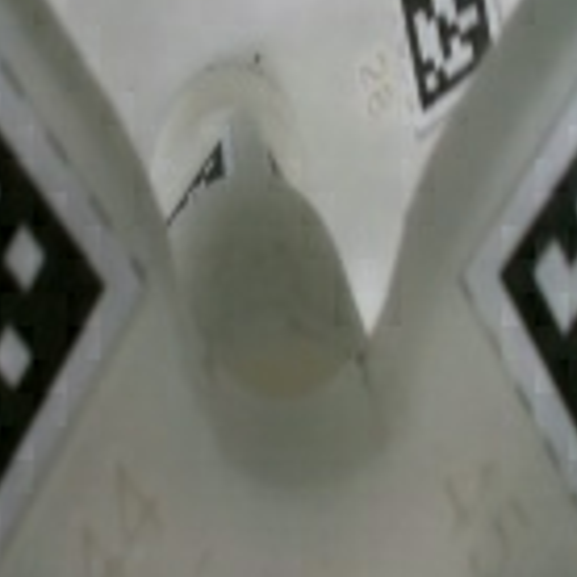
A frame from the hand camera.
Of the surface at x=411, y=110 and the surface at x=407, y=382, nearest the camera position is the surface at x=407, y=382.
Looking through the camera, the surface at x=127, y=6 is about 0.165 metres away.
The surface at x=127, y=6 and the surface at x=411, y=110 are 0.078 metres apart.
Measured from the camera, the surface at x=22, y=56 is 0.053 metres away.
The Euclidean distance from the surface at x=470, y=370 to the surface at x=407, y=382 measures 0.006 metres.
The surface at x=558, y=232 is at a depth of 0.062 metres.
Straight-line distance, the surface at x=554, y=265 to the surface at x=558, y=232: 0.002 metres.
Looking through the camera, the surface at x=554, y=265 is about 0.063 metres away.
